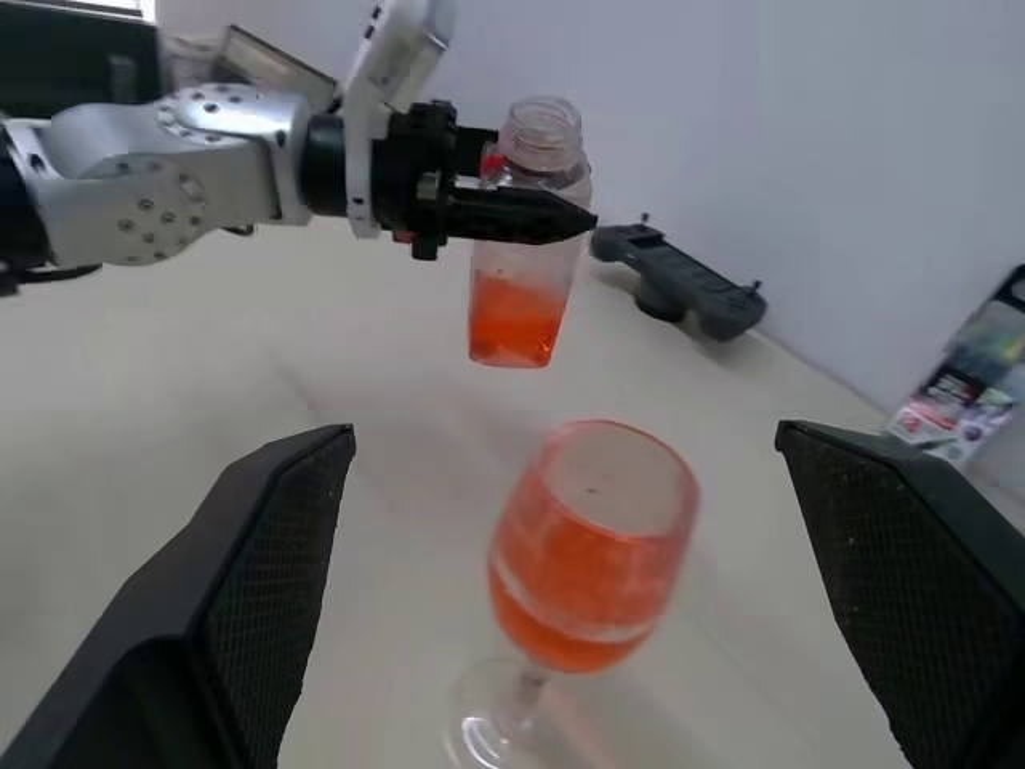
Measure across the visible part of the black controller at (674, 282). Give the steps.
Physical size: about 7.9 cm
Opposite edges: (656, 317), (688, 256)
Apparent size = sqrt((688 - 656)^2 + (317 - 256)^2) = 69 px
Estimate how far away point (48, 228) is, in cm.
26.1
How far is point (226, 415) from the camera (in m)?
0.421
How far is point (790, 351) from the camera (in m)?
0.693
